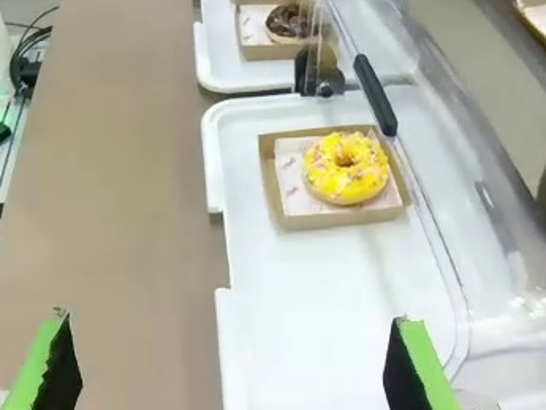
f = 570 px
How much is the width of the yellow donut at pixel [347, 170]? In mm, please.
About 91 millimetres
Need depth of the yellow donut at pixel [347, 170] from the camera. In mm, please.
About 596 millimetres
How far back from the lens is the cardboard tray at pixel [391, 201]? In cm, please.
About 58.4 centimetres
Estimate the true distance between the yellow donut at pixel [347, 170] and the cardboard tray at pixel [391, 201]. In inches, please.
About 2.3 inches
